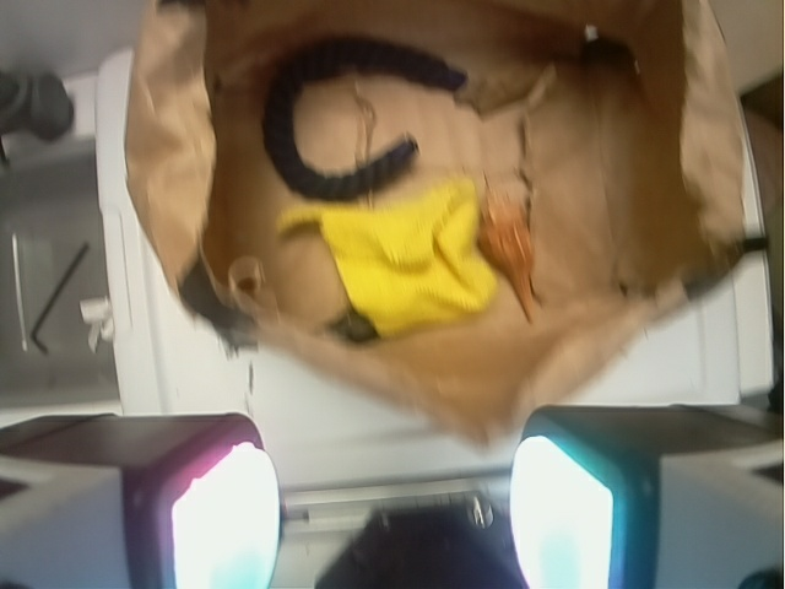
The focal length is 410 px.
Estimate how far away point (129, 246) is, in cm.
27.5
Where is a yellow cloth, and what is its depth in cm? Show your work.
Location: (412, 269)
Opposite edges: (378, 209), (402, 331)
Size in the image = sqrt((402 - 378)^2 + (331 - 209)^2) = 124 px
Actual size: about 7.0 cm
Depth = focal length * actual size / size in the image = 410 * 7.0 / 124 = 23.1 cm
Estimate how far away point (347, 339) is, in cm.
24.6
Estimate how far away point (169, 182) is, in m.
0.143
